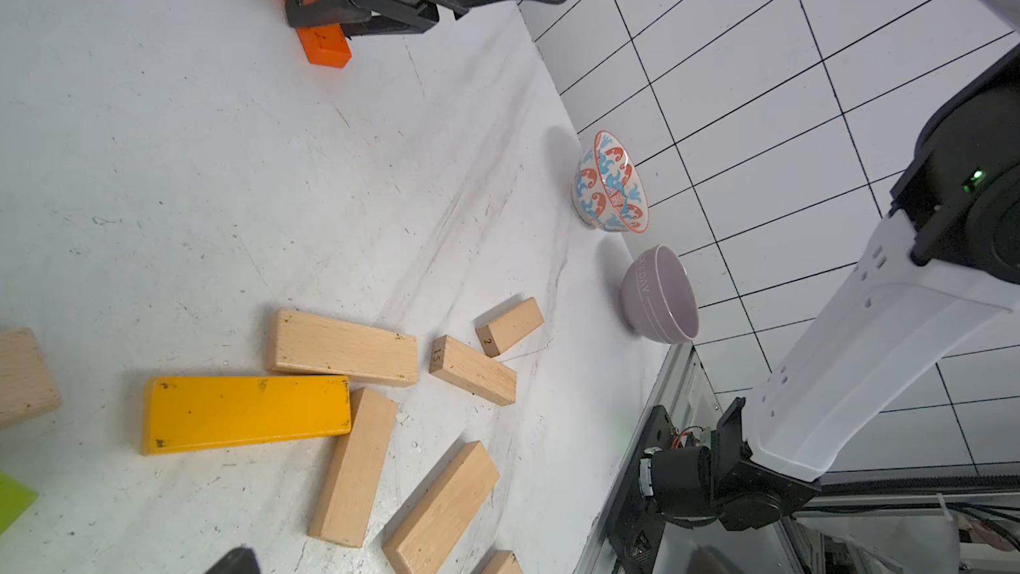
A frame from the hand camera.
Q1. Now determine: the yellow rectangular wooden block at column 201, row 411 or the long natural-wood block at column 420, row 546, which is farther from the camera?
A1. As for the yellow rectangular wooden block at column 201, row 411 and the long natural-wood block at column 420, row 546, the farther away is the long natural-wood block.

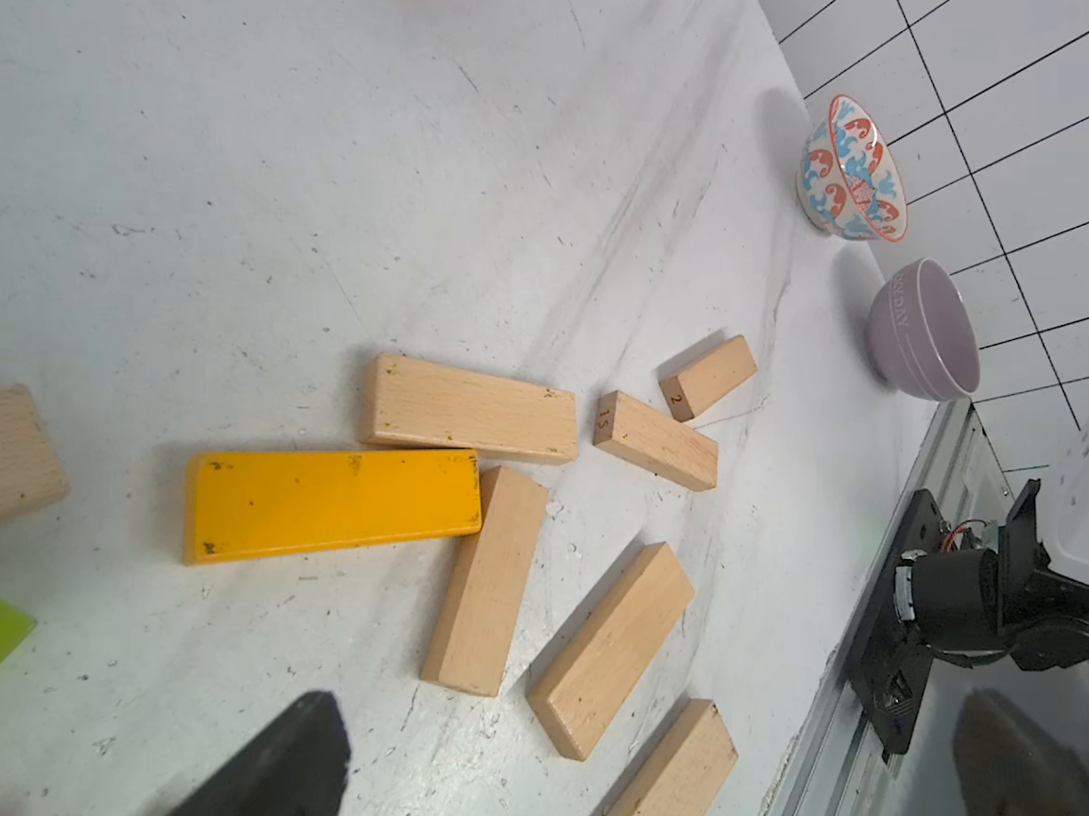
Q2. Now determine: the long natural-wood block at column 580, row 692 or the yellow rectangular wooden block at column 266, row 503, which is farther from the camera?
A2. As for the long natural-wood block at column 580, row 692 and the yellow rectangular wooden block at column 266, row 503, the farther away is the long natural-wood block.

